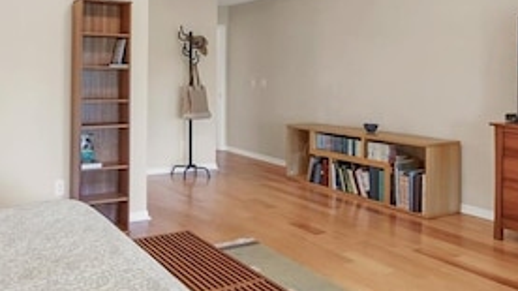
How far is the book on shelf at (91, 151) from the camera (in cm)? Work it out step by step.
Endpoints: (86, 132), (92, 169)
Physical span ≈ 28.2 cm
Span in pixels = sqrt((92 - 86)^2 + (169 - 132)^2) = 37 px
Focal length ≈ 490 px
Depth = focal length * physical span / span in pixels = 490 * 28.2 / 37 = 373.5 cm
